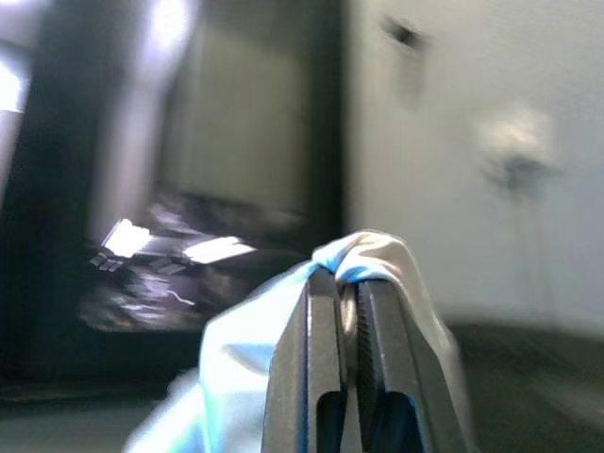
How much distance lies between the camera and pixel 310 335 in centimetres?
7.6

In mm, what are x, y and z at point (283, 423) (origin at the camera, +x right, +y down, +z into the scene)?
(-3, 34, 64)

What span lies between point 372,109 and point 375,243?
786mm

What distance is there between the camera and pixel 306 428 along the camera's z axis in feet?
0.20

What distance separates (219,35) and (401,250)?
840 mm

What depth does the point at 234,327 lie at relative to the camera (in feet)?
0.37

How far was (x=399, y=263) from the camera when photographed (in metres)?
0.10

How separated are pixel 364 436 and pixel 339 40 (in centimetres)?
96.8

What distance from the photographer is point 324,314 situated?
80 mm

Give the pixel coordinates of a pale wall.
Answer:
[473, 142]

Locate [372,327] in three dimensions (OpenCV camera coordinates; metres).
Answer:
(0.014, 0.022, 0.078)

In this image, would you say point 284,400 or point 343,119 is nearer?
point 284,400

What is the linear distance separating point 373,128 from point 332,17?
0.34 meters

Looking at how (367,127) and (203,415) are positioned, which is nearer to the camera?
(203,415)

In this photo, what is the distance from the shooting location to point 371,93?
2.771 ft

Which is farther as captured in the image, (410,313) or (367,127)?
(367,127)

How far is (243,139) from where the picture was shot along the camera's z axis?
2.646 ft

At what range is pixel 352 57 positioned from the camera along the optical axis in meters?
0.88
